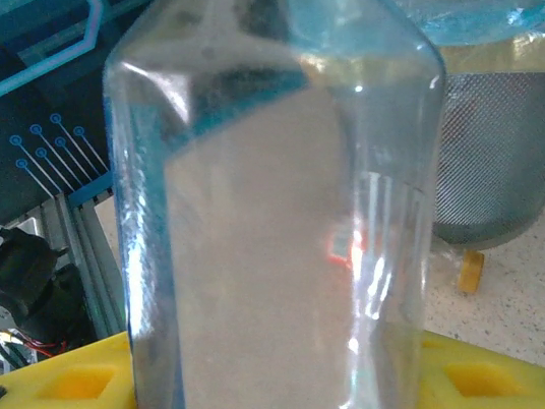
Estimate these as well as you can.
In this image, which is closer: the point at x=542, y=380 or the point at x=497, y=179? Reply in plain English.

In this photo, of the point at x=542, y=380 and the point at x=497, y=179, the one closer to the camera is the point at x=542, y=380.

Can you tell if the point at x=162, y=130 is closer to the camera than the point at x=529, y=33? Return a boolean.

true

Distance, the point at x=497, y=179 to the point at x=542, y=380? Reply in plain English.

The real-world distance between the point at x=497, y=179 and the point at x=542, y=380 is approximately 0.326 meters.

